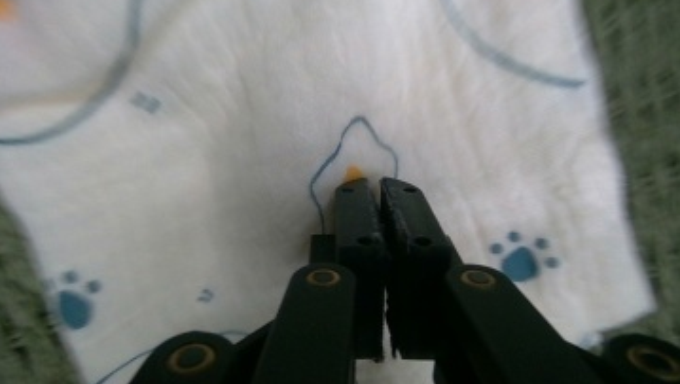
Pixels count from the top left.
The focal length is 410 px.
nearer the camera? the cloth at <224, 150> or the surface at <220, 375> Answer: surface at <220, 375>
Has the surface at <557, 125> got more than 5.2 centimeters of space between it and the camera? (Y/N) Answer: Y
